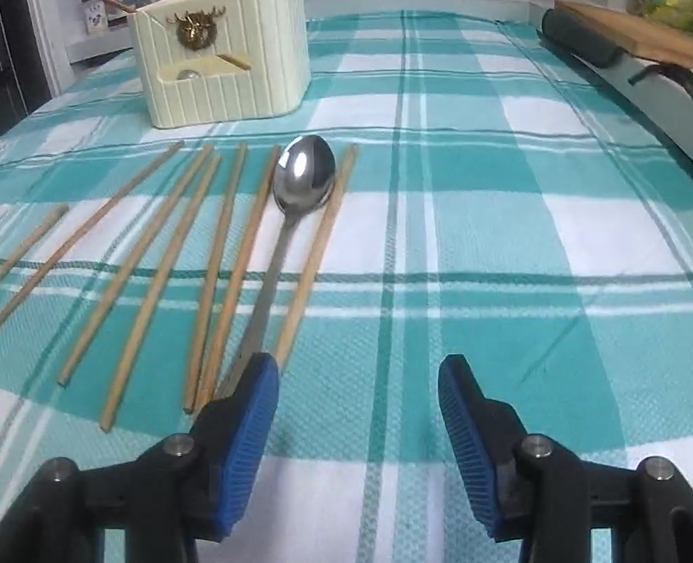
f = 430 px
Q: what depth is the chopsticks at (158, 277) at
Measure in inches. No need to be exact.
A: 8
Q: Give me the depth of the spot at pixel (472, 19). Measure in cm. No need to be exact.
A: 64
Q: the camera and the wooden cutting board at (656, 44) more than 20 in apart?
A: no
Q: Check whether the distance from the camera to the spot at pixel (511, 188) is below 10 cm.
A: no
